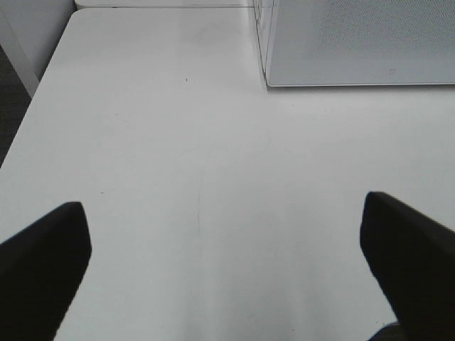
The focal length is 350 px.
The up/down offset of the microwave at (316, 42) from the tool axis, in the tool frame, is 0.045m up.
Centering the tool tip on the microwave calls for a sideways translation of 0.126m right.
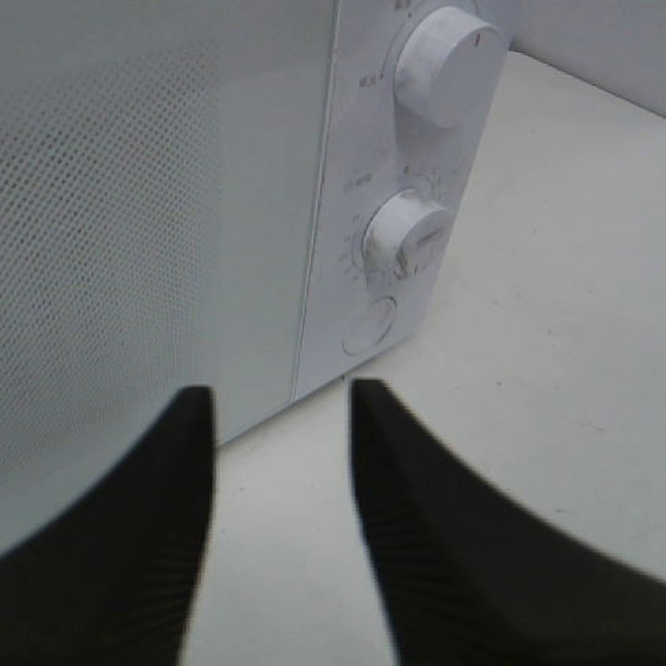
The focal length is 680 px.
The up/down offset of the microwave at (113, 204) from the tool axis, in the tool frame, is 0.028m up.
Centering the tool tip on the microwave calls for a sideways translation of 0.048m left.
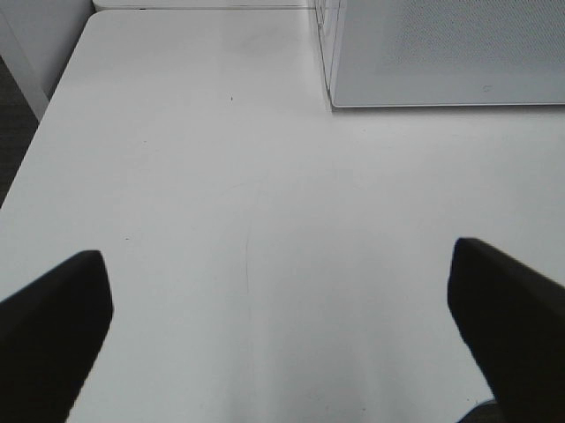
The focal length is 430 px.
The up/down offset of the microwave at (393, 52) from the tool axis, in the tool frame, is 0.046m up.
Centering the tool tip on the microwave calls for a sideways translation of 0.125m right.
